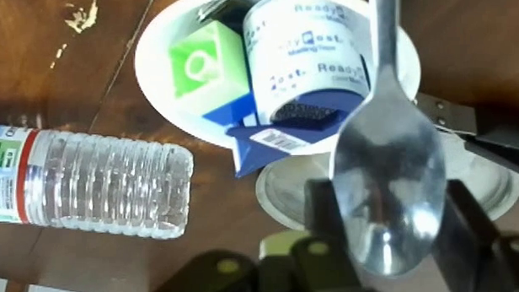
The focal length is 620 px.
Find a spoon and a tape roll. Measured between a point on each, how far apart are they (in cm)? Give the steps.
Spoon: pixel (389, 181), depth: about 15.8 cm
Tape roll: pixel (302, 54), depth: about 26.1 cm
Gap in the image plane: about 5.1 cm
Depth gap = 26.1 - 15.8 = 10.3 cm
Distance = sqrt(gap in the image plane^2 + depth gap^2) = sqrt(5.1^2 + 10.3^2) = 11.5 cm
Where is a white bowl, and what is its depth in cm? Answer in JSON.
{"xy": [172, 26], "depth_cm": 27.8}
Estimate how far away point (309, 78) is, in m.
0.26
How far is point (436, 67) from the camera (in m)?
0.34
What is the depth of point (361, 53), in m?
0.28
